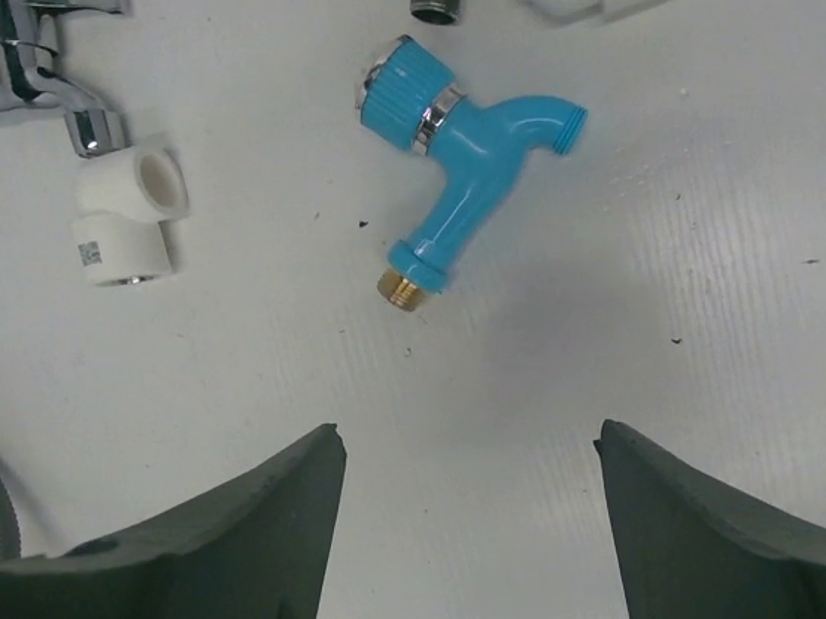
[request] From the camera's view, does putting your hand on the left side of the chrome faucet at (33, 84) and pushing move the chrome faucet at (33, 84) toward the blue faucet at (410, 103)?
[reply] yes
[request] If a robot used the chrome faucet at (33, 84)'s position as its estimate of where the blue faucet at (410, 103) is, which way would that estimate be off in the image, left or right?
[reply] left
